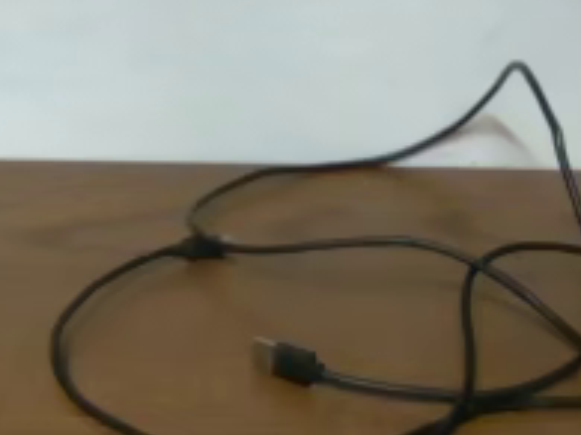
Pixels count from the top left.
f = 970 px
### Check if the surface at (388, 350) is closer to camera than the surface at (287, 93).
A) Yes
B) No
A

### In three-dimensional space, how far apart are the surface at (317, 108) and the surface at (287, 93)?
2.1cm.

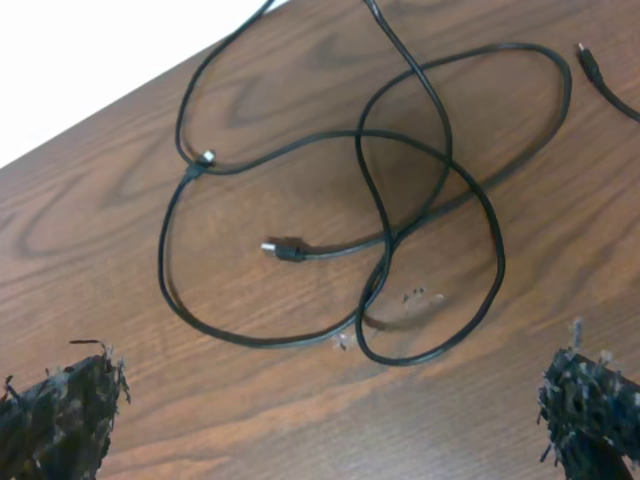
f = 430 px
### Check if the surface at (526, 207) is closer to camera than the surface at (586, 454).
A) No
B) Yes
A

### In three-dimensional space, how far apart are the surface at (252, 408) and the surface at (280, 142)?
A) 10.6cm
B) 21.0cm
B

